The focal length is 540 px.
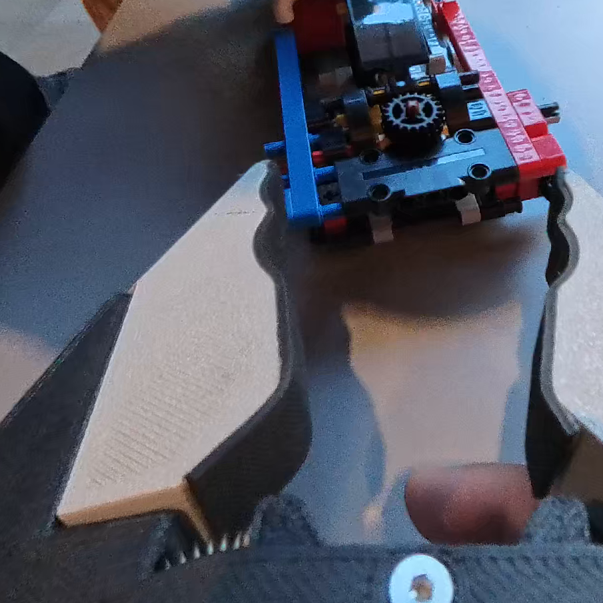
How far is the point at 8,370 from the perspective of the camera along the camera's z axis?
220 mm

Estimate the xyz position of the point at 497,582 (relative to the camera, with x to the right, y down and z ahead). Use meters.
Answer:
(0.019, 0.026, 0.052)

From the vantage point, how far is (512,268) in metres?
0.190

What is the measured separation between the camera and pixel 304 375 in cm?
19.1

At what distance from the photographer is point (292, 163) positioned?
6.98 inches

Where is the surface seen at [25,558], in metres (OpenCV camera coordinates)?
(-0.027, 0.025, 0.068)

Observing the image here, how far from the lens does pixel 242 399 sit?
0.257 ft

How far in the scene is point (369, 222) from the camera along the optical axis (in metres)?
0.181

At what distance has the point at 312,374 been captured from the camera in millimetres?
191

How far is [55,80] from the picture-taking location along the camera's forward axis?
38.1 cm

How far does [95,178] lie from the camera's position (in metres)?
0.261

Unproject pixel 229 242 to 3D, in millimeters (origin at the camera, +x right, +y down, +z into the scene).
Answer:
(-12, -13, 108)
